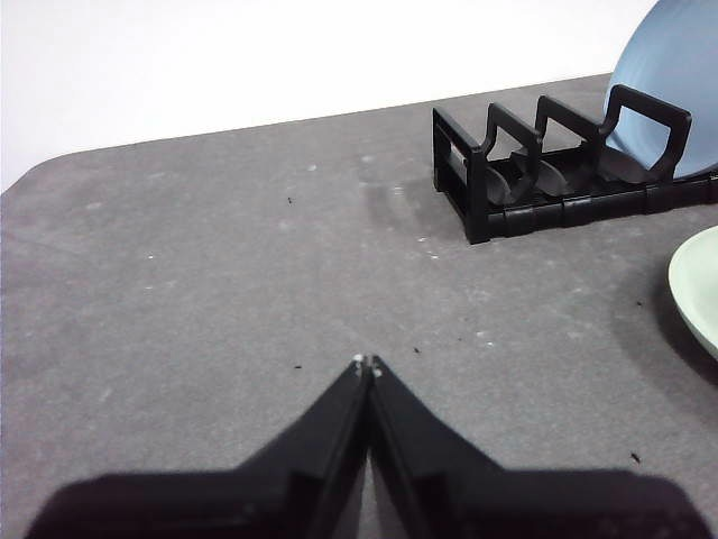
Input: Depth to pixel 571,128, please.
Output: 438 mm
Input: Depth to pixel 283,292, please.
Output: 381 mm
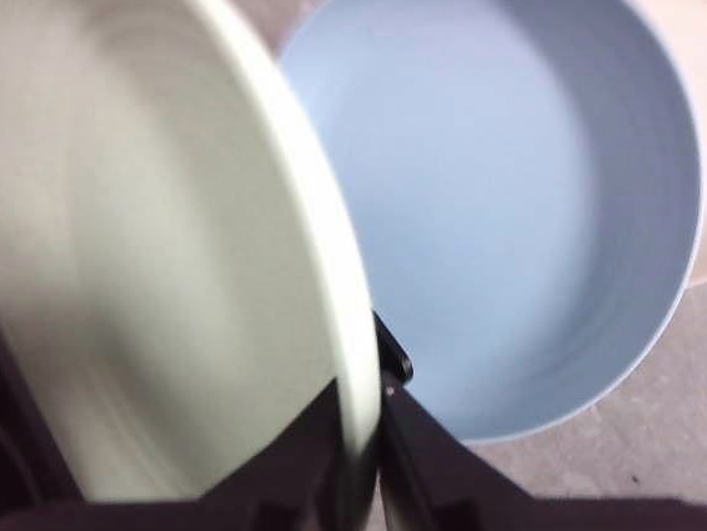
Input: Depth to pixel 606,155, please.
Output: 205 mm
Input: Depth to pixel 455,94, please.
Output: 245 mm
